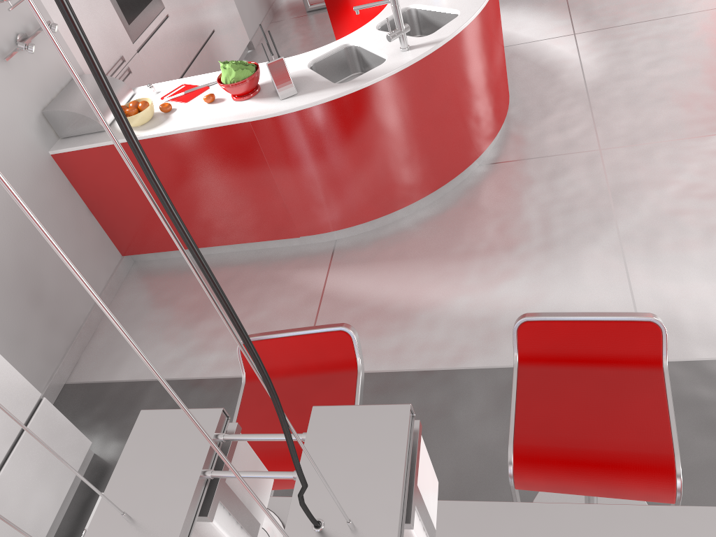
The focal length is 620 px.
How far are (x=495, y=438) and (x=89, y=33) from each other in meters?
3.30

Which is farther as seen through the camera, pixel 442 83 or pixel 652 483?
pixel 442 83

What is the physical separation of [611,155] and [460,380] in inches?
66.8

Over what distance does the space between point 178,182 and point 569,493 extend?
259 cm

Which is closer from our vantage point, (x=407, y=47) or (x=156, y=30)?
(x=407, y=47)

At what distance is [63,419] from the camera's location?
2690 mm

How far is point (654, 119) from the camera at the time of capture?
362cm

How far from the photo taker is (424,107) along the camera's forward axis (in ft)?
10.5

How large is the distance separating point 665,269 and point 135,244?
293cm

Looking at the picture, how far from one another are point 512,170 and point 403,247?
831 millimetres

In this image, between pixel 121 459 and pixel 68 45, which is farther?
pixel 68 45

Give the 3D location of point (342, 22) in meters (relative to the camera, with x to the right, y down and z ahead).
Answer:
(-0.11, -1.77, 4.46)

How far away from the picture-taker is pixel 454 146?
3452 mm

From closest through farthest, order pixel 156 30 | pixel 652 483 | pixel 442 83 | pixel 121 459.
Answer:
pixel 121 459 → pixel 652 483 → pixel 442 83 → pixel 156 30

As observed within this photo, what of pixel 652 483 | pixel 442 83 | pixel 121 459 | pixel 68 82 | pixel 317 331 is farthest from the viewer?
pixel 68 82

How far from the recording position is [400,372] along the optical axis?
279cm

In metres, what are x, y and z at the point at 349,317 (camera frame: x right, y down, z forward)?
(-0.04, 0.24, 3.12)

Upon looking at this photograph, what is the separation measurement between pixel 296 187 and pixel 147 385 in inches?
50.3

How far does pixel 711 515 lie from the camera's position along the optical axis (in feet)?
3.69

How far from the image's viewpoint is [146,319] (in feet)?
11.6

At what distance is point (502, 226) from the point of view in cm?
330

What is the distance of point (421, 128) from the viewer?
10.7ft

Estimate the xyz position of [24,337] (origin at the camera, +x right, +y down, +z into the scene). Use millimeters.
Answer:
(-1675, 345, 3110)
